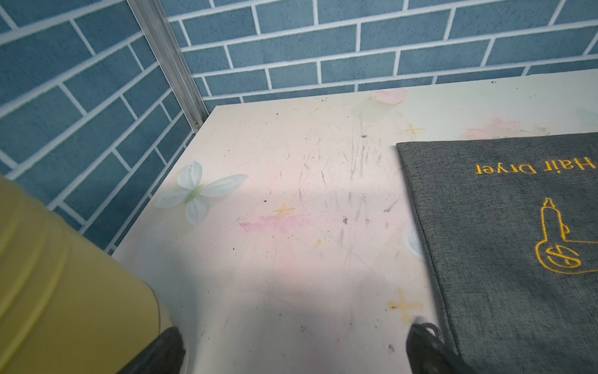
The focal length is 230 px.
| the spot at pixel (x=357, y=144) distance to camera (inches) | 11.5 |
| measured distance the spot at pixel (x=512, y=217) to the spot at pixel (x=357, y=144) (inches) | 6.3 |
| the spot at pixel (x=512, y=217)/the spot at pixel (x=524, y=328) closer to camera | spot at pixel (x=524, y=328) |
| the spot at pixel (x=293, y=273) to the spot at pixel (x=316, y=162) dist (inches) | 5.3 |
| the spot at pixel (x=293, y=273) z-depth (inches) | 7.5 |
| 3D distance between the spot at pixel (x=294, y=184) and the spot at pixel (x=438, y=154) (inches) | 6.2 |
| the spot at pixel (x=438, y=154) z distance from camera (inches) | 9.8 |
